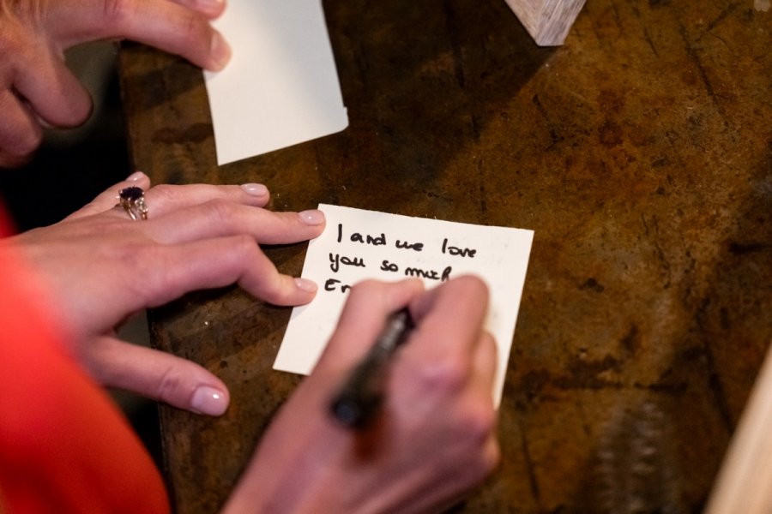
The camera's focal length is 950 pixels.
Query: What's the camera's distance to the white note card @ (x=400, y=260)?
Result: 44.4 cm
Query: Compute the depth of the black pen @ (x=370, y=375) in camera coordinates.
Result: 34.2 cm
Query: is pixel (x=604, y=209) more distant from the lens than pixel (x=193, y=69)
Return a boolean.
Result: False
Query: Would you say pixel (x=441, y=319) or pixel (x=691, y=183) is farther from the camera?
Result: Pixel (x=691, y=183)
